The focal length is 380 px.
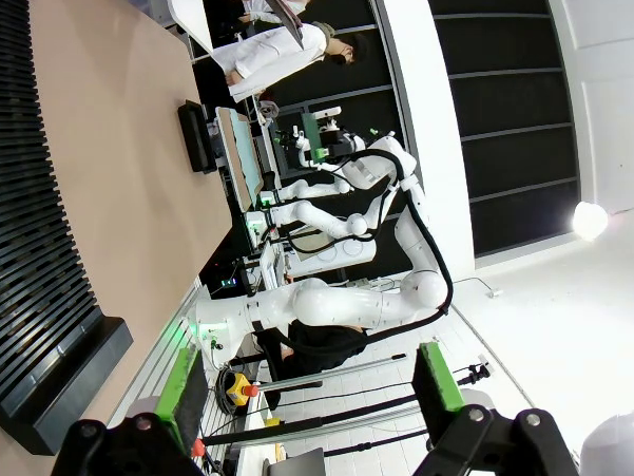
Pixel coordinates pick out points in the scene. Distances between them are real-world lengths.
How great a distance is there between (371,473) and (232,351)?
2.379 m

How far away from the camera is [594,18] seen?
3608mm

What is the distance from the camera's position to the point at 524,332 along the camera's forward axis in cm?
376.3

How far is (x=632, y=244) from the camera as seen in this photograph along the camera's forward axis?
4332 millimetres

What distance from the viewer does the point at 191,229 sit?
0.774 m

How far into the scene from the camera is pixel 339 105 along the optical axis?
4.842m

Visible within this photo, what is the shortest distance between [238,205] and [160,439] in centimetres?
201.7

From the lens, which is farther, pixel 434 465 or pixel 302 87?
pixel 302 87

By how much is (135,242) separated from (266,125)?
4112mm

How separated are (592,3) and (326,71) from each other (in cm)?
397.0

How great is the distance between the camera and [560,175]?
5.191 m

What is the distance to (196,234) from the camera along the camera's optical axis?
0.805 metres

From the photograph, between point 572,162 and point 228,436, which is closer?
point 228,436

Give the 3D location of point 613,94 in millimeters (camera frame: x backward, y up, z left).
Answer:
(-3875, 2007, -4096)

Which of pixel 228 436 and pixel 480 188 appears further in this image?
pixel 480 188

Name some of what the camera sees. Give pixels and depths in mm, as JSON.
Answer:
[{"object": "slotted rack", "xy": [29, 230], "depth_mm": 257}, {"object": "tray", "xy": [194, 135], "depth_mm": 855}]

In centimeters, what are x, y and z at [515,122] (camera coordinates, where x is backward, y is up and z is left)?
(-490.6, 168.9, -289.4)

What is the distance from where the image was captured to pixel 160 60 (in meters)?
0.764
